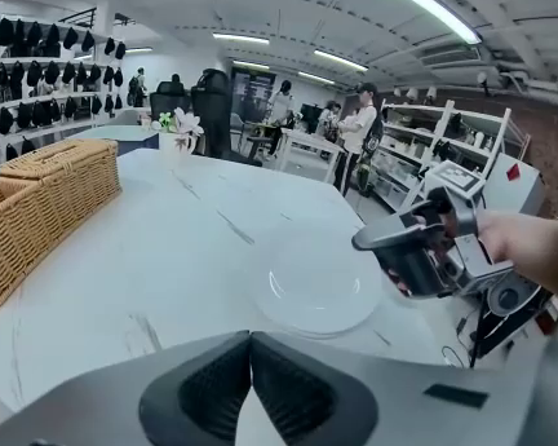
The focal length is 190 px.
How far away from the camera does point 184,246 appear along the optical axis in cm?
24.1

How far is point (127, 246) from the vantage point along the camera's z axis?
0.679 ft

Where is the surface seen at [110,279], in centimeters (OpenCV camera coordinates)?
(-18.2, 6.2, 15.9)

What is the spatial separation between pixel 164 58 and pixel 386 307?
6.255 metres

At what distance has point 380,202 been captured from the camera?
354.1 centimetres

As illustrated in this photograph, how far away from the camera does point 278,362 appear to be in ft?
0.261

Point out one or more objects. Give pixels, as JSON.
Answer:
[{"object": "plate", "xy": [313, 285]}]

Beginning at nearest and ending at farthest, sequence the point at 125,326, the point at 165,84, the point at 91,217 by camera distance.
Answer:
the point at 125,326 < the point at 91,217 < the point at 165,84

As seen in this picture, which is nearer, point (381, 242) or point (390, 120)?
point (381, 242)

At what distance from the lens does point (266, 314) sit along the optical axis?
0.624 ft

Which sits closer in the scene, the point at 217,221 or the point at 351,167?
the point at 217,221

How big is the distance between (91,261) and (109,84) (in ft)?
11.527

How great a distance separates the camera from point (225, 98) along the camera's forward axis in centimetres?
119.1

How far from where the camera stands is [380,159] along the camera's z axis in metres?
3.496

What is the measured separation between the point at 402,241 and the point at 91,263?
365mm

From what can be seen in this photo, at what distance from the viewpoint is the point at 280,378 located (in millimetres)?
78

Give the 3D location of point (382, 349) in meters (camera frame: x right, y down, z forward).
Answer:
(0.122, 0.140, 0.188)

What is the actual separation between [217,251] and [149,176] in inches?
11.95
